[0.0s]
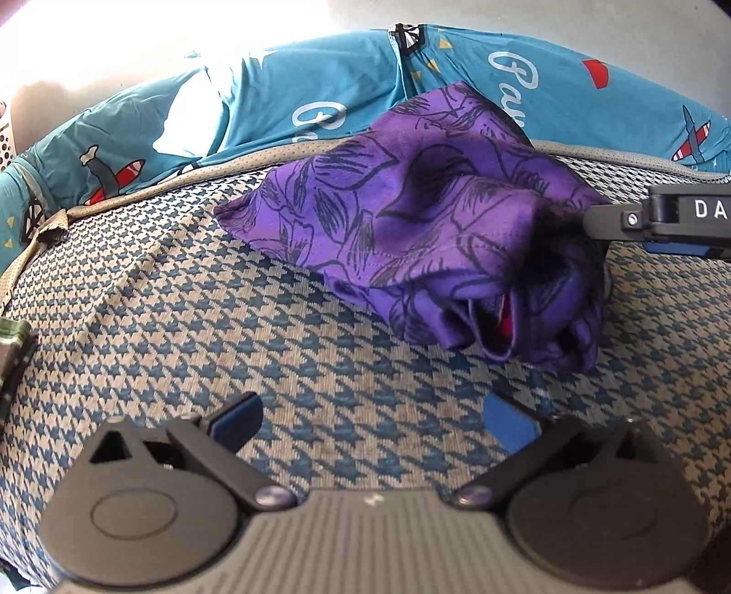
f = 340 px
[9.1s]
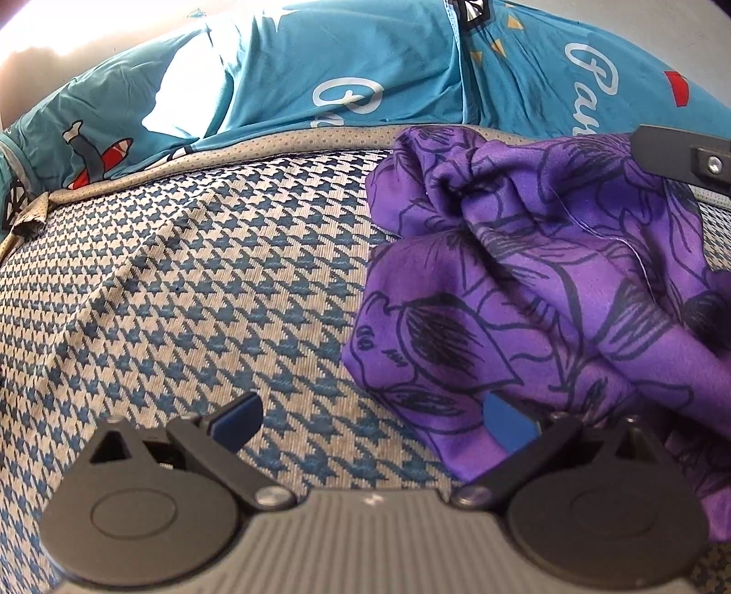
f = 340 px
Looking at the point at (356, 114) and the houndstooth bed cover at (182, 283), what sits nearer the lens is the houndstooth bed cover at (182, 283).
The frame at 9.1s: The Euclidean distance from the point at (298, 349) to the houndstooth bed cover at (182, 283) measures 11.3 cm.
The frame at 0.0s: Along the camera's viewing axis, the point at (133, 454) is 6.3 cm out.
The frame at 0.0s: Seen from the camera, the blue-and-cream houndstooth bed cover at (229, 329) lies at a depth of 24.9 cm.
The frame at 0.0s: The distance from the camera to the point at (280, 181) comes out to 23.9 cm.
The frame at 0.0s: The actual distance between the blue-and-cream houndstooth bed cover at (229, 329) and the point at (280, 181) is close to 12.1 cm.
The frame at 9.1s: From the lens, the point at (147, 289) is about 22.8 cm away.
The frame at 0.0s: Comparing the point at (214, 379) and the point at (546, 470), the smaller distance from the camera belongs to the point at (546, 470).
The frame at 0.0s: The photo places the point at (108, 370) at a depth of 22.2 cm.
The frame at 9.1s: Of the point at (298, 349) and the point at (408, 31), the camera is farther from the point at (408, 31).
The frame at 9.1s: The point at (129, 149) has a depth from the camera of 32.9 cm.
